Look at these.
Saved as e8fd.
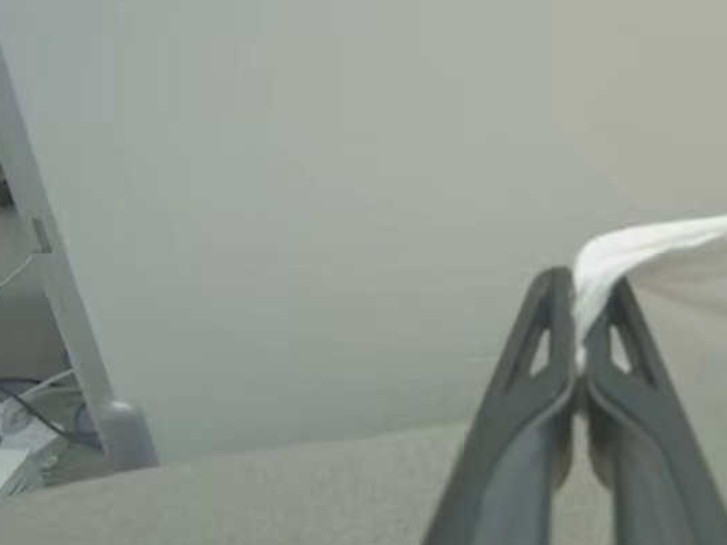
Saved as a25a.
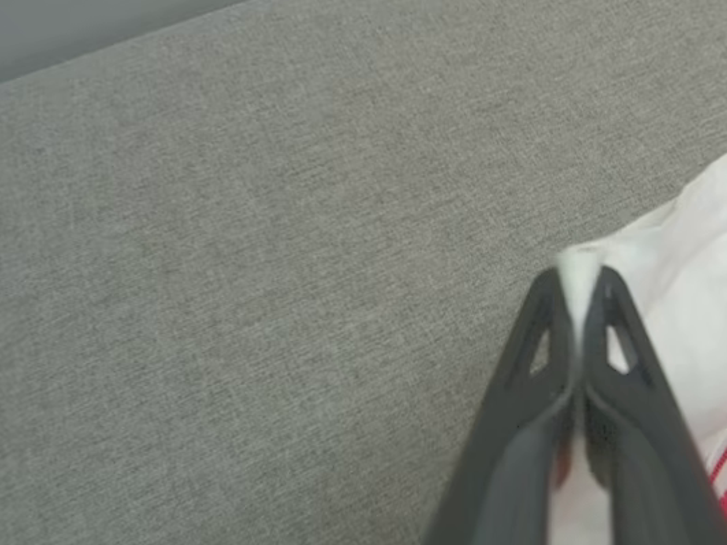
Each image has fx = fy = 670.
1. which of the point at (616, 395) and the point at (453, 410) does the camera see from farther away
the point at (453, 410)
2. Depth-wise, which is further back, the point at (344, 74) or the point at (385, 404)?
the point at (344, 74)
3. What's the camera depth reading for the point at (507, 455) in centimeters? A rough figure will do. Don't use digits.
seven centimetres
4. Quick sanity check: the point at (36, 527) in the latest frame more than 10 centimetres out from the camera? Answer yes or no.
yes
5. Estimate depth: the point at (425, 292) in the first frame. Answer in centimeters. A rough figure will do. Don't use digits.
seventy-one centimetres
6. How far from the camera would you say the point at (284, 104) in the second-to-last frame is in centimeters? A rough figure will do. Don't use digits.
sixty-two centimetres
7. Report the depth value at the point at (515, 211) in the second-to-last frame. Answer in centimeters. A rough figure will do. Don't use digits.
sixty-five centimetres
